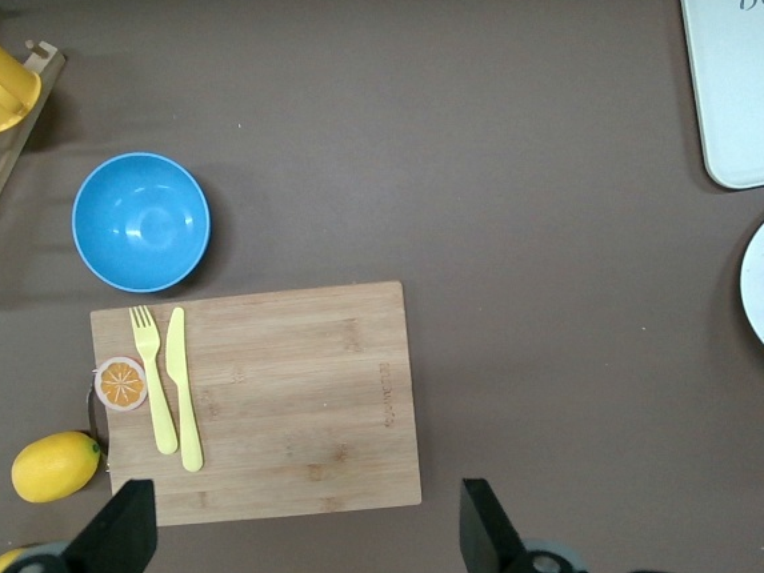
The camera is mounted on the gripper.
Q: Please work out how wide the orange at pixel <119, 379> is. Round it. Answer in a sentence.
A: The width of the orange at pixel <119, 379> is 5cm.
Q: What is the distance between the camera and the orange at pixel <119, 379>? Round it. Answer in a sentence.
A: From the lens, the orange at pixel <119, 379> is about 54cm away.
